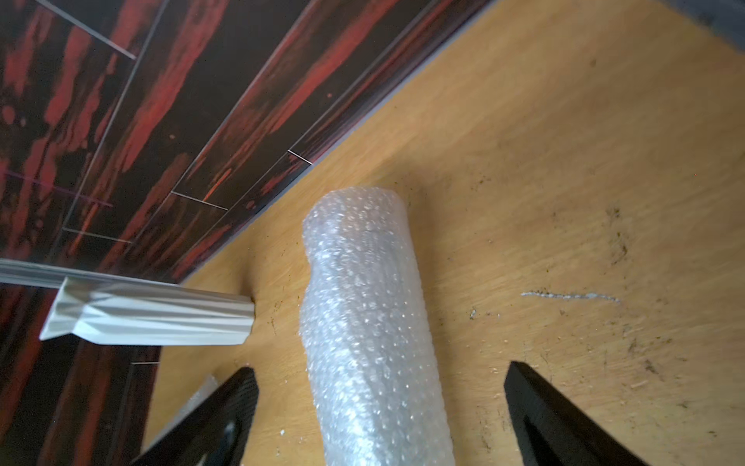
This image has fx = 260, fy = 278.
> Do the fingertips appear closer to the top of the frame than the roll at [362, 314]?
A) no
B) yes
A
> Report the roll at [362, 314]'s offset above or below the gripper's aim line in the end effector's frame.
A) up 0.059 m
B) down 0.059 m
B
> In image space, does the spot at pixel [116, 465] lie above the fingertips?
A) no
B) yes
A
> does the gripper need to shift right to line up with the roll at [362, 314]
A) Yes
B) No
B
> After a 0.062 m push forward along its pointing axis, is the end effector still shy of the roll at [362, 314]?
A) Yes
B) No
A
